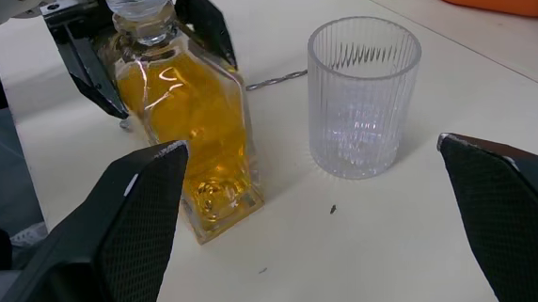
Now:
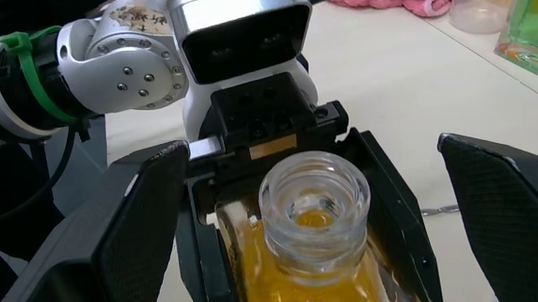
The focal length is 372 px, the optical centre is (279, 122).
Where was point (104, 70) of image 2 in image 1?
out of view
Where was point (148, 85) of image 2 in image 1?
out of view
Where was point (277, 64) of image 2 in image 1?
out of view
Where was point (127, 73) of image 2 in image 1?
out of view
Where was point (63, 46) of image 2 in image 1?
out of view
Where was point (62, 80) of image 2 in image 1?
out of view
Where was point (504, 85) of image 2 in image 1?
out of view
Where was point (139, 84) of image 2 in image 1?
out of view
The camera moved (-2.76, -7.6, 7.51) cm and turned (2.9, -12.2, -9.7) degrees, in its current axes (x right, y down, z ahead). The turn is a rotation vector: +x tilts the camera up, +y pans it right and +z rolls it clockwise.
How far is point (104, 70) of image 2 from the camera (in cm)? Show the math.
Same point in image 1: out of view, so can't triangulate
Depth by eye: about 19.5 cm
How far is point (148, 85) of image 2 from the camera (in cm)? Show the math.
Same point in image 1: out of view, so can't triangulate
Depth by eye: about 20.7 cm
